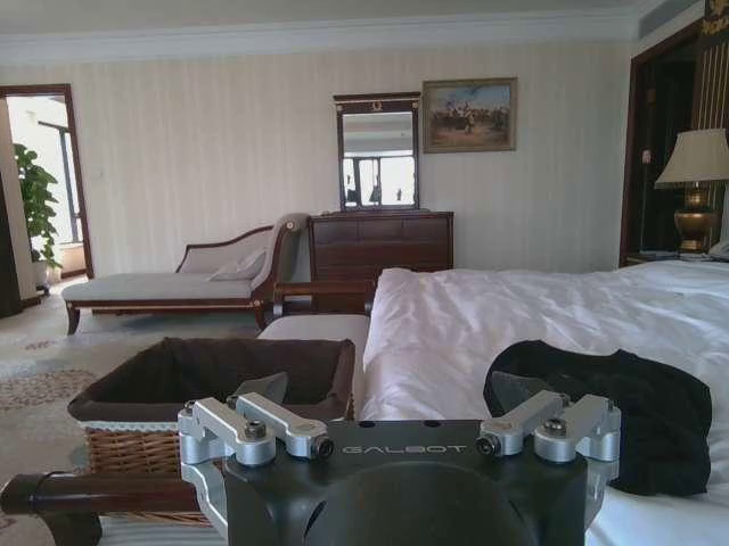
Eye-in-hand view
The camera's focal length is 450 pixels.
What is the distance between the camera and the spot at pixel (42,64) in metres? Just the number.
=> 3.8
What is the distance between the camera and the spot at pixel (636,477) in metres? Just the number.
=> 0.5
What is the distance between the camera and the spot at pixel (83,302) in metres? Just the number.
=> 3.4
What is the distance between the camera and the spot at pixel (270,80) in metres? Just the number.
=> 3.8
